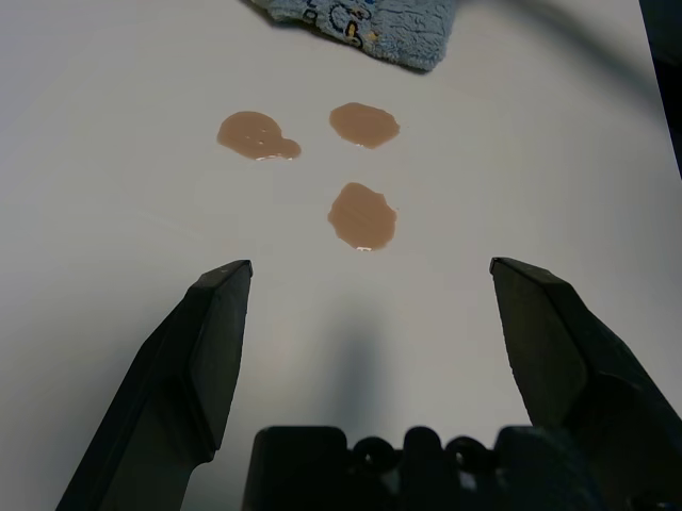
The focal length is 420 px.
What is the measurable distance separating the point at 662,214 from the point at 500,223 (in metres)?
0.138

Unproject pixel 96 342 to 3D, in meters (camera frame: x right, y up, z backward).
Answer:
(-0.088, -0.031, -0.151)

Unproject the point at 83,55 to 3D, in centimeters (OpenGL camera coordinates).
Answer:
(-13.5, 10.6, -22.0)

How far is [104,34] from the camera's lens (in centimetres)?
23.1

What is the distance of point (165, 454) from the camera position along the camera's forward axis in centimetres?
7.4

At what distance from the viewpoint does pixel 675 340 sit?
0.231m

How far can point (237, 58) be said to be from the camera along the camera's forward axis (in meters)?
0.252

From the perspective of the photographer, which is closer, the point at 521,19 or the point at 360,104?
the point at 360,104

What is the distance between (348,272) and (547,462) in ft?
0.468

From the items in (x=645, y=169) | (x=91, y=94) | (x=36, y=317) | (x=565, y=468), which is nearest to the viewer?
(x=565, y=468)

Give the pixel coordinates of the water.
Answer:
[361, 213]

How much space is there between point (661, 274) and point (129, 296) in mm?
294

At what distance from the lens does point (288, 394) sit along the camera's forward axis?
0.161m

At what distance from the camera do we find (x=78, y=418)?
13.7 cm

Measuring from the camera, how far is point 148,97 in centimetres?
21.7

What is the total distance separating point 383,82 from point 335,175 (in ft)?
0.312

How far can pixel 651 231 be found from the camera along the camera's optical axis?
27.5cm

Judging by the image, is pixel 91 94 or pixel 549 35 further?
pixel 549 35
